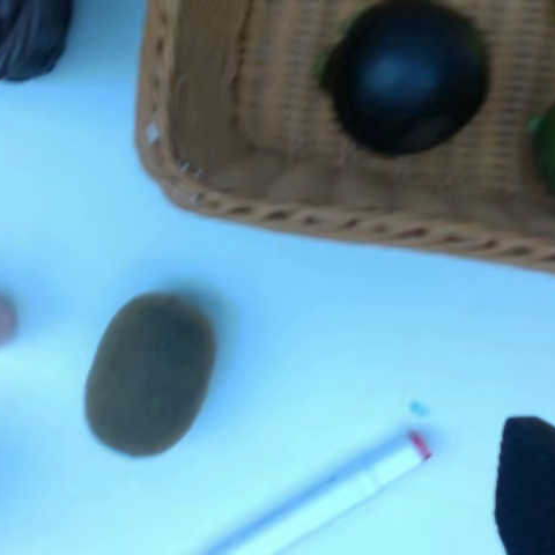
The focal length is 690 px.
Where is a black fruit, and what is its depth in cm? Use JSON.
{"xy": [405, 78], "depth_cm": 26.2}
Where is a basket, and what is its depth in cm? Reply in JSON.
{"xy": [243, 141], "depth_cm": 32.8}
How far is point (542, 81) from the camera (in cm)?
32.3
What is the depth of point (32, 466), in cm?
35.4
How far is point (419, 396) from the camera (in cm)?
34.5
